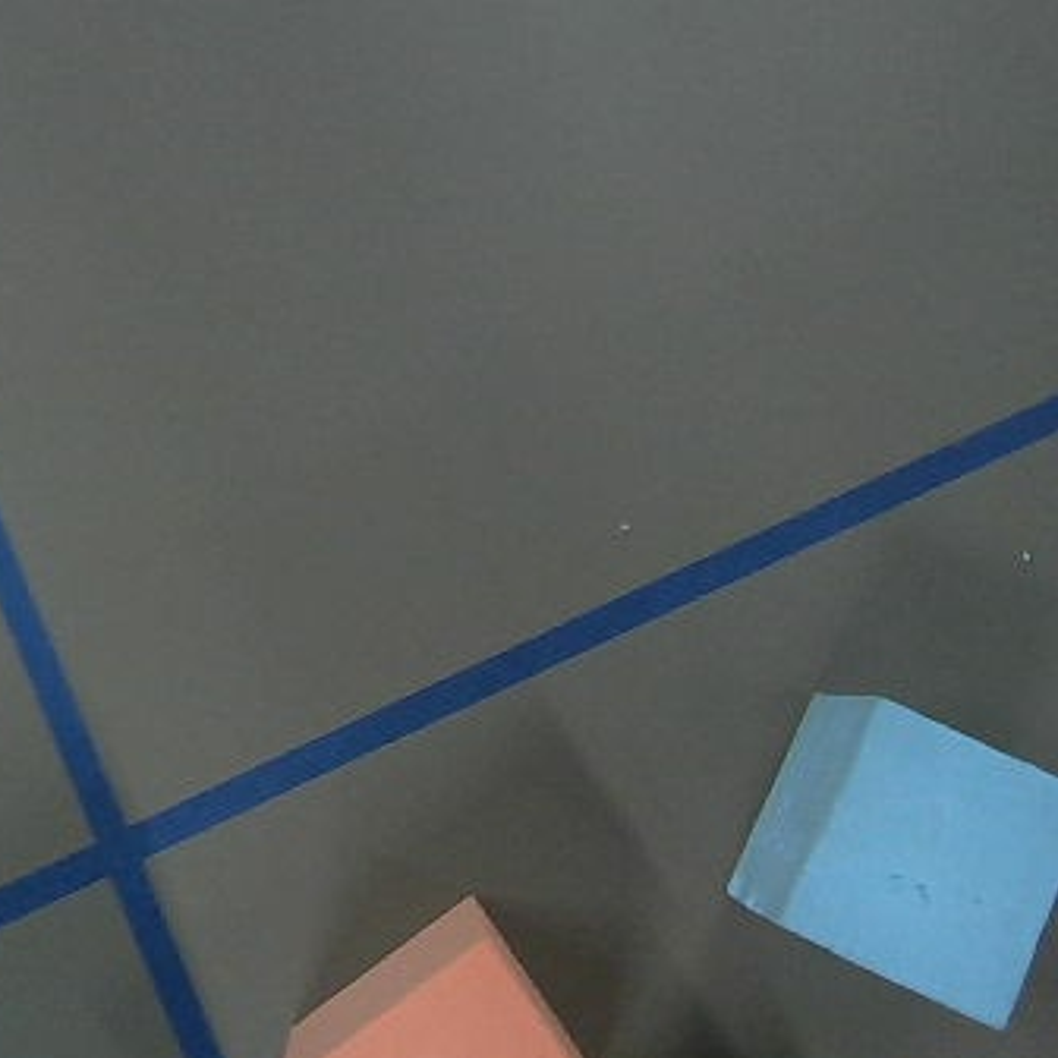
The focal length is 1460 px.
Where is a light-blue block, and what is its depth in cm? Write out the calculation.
Pixel: (911, 851)
Edge pixels: (862, 964), (966, 738)
Span in pixels = sqrt((966 - 862)^2 + (964 - 738)^2) = 249 px
Real span: about 6.1 cm
Depth = focal length * real span / span in pixels = 1460 * 6.1 / 249 = 35.8 cm
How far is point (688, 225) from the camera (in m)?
0.43
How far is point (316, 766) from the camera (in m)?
0.41
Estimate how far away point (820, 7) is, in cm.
44.3
